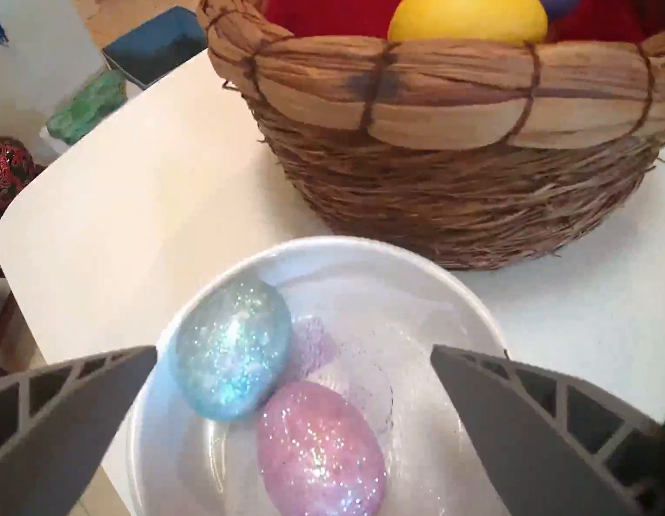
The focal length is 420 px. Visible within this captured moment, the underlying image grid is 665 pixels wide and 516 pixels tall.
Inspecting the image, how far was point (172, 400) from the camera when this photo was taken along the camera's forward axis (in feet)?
0.533

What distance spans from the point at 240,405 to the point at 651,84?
6.40 inches

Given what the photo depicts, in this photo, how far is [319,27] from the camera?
0.214 meters

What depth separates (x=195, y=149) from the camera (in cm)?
29.0

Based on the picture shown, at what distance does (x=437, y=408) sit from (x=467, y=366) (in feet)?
0.284

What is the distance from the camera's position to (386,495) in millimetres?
159

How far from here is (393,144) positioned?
0.433ft

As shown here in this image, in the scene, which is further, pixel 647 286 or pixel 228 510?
pixel 647 286

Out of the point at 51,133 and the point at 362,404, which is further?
the point at 51,133

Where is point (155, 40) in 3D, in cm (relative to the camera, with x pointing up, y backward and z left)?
(78.6, -139.0, 63.0)

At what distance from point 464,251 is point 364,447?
0.098m

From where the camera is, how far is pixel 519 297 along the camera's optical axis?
210 millimetres

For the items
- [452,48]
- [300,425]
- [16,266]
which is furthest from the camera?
[16,266]

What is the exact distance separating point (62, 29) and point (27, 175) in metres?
0.497

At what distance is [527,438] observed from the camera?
0.078 meters

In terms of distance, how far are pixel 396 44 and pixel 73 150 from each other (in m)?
0.295

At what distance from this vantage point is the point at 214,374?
0.144 m

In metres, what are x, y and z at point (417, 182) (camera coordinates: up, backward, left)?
(0.027, -0.152, -0.031)

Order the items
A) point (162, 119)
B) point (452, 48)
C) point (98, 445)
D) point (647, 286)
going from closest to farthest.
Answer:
1. point (98, 445)
2. point (452, 48)
3. point (647, 286)
4. point (162, 119)

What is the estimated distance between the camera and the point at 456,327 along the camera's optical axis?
0.164 m

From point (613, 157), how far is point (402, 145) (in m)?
0.073

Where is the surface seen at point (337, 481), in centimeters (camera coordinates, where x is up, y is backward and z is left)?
(-6.9, -12.8, -0.2)
